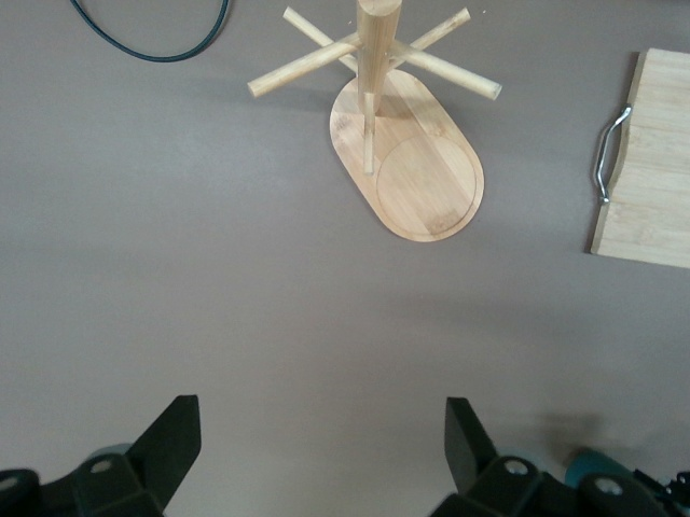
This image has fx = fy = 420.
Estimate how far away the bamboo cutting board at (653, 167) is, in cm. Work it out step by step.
Physical size ≈ 23.8 cm
Edge pixels: (640, 259), (671, 52)
Size in the image = √((671 - 640)² + (259 - 52)²) = 209 px
Distance = focal length × physical size / size in the image = 420 × 23.8 / 209 = 47.8 cm
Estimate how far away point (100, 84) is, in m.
0.503
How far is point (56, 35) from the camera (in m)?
0.494
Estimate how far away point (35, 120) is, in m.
0.511
